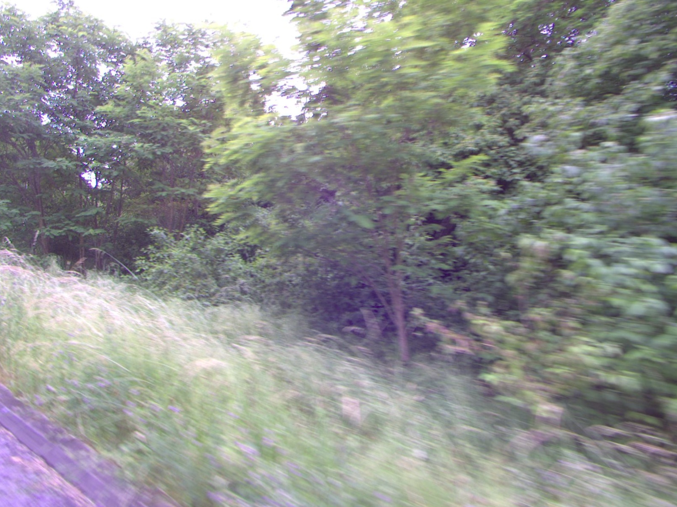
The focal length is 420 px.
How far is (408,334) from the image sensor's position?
612cm

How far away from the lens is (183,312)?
5.48 meters

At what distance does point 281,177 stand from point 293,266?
2060 millimetres

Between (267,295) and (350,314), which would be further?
(267,295)

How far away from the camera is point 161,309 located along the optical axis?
5.56m

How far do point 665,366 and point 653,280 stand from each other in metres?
0.91

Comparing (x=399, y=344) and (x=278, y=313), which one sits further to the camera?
(x=278, y=313)

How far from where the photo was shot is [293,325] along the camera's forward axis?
5.69 m

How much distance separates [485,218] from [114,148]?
720cm

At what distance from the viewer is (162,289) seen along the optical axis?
24.2 feet

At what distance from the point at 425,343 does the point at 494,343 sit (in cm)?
284

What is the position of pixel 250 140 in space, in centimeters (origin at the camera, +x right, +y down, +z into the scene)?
(-73, -90, 349)

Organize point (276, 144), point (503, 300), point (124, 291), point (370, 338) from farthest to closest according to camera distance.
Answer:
point (124, 291) → point (370, 338) → point (503, 300) → point (276, 144)

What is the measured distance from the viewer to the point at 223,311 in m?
5.67

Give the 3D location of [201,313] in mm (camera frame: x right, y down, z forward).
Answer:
(-1896, 803, 5693)

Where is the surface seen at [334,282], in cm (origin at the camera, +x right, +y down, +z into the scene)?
(-7, 49, 731)

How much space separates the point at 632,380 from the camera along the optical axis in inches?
118

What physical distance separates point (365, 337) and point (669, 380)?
3.98 meters

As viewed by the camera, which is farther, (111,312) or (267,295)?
(267,295)

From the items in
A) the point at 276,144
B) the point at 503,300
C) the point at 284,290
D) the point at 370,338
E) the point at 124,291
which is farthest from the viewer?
the point at 284,290

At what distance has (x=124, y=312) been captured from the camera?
554 cm

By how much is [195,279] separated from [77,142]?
5.18m

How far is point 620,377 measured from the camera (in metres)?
3.07
